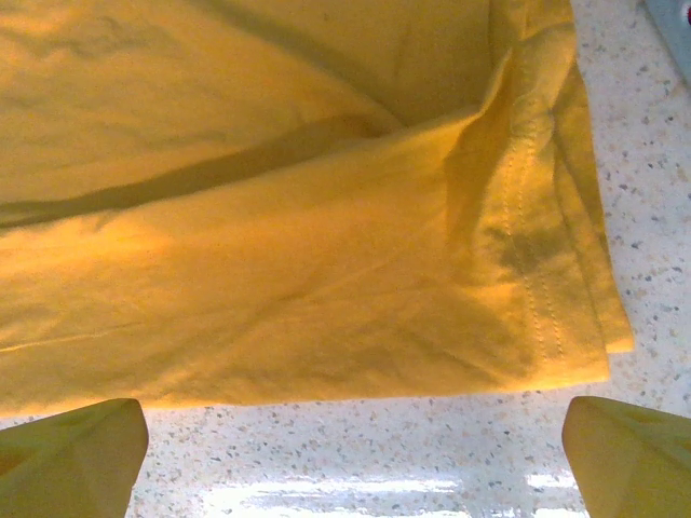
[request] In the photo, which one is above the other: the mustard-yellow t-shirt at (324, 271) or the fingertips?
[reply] the mustard-yellow t-shirt at (324, 271)
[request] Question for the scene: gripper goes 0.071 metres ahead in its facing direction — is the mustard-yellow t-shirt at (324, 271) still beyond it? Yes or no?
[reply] yes
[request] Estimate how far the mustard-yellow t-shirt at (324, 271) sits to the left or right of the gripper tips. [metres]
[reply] left by 0.012 metres
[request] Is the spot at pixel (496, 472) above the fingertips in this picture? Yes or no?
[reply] no
